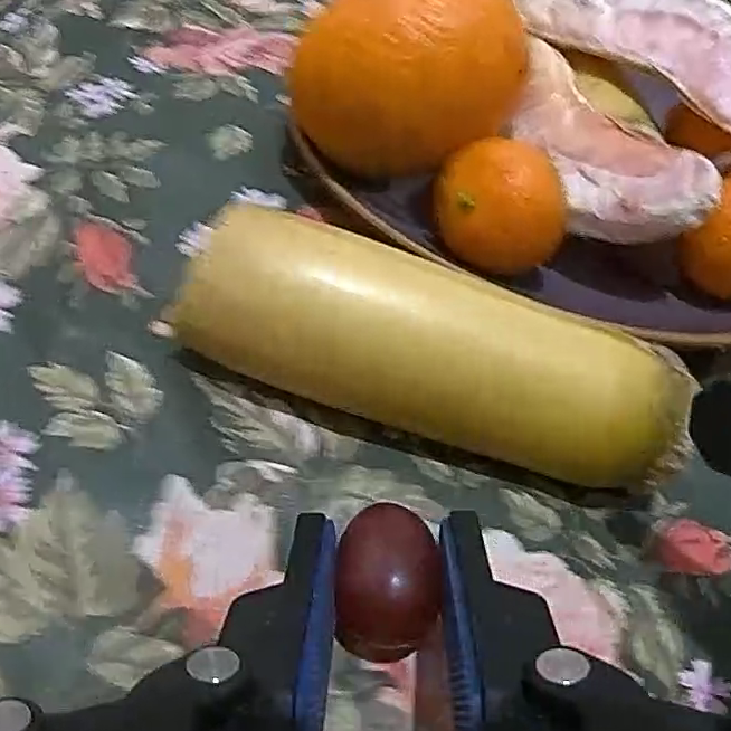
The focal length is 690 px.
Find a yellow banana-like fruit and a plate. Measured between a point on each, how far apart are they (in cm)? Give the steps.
Yellow banana-like fruit: pixel (336, 319), depth ≈ 13.5 cm
Plate: pixel (628, 288), depth ≈ 18.6 cm
Gap across the image ≈ 7.9 cm
Depth gap = 18.6 - 13.5 = 5.1 cm
Total distance = sqrt(gap across the image^2 + depth gap^2) = sqrt(7.9^2 + 5.1^2) = 9.4 cm
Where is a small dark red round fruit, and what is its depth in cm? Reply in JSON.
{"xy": [387, 566], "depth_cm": 11.0}
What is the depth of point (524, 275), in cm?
17.8
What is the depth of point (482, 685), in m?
0.077
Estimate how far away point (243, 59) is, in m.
0.236
